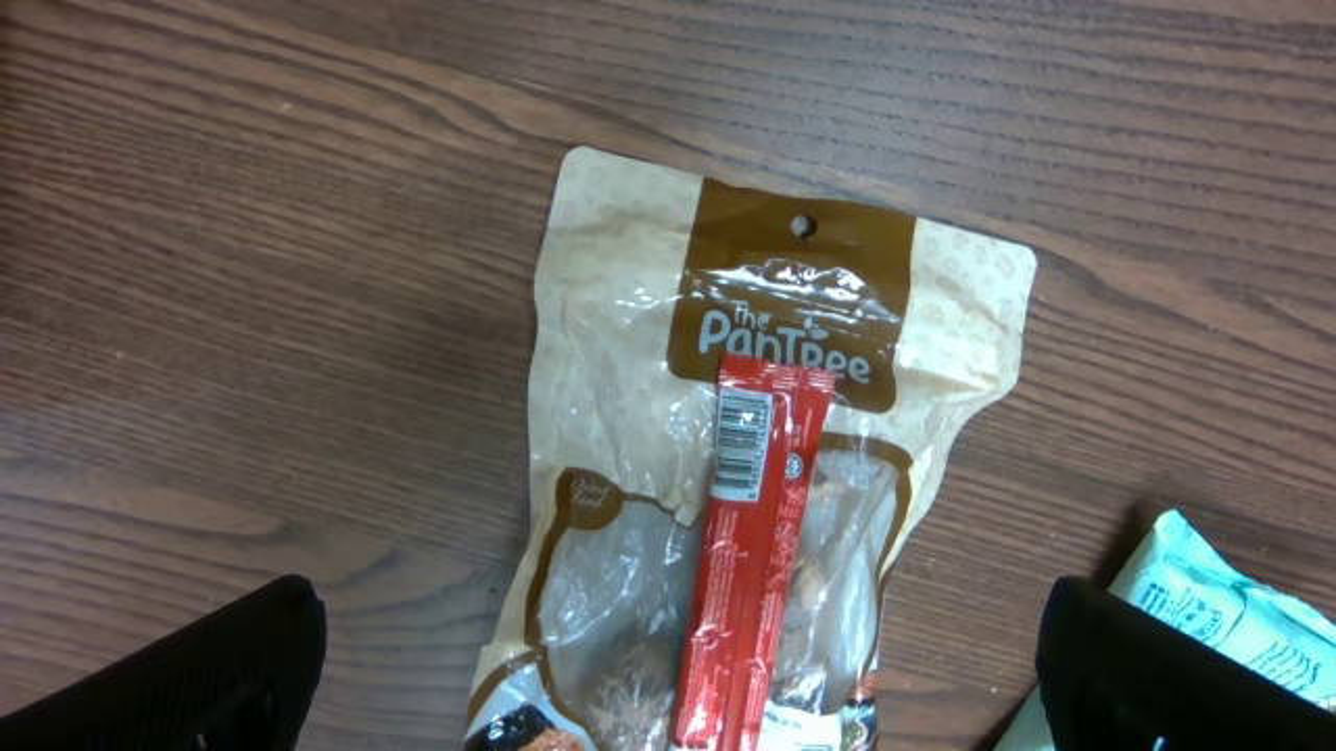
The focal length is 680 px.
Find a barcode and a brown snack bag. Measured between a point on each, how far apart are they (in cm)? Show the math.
Barcode: pixel (744, 405), depth ≈ 19.7 cm
Brown snack bag: pixel (698, 268), depth ≈ 20.2 cm
Offset across the image ≈ 4.3 cm
Depth offset = 20.2 - 19.7 = 0.5 cm
Total distance = sqrt(offset across the image^2 + depth offset^2) = sqrt(4.3^2 + 0.5^2) = 4.3 cm
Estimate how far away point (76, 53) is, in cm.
20.8
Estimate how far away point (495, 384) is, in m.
0.23
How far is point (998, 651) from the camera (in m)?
0.25
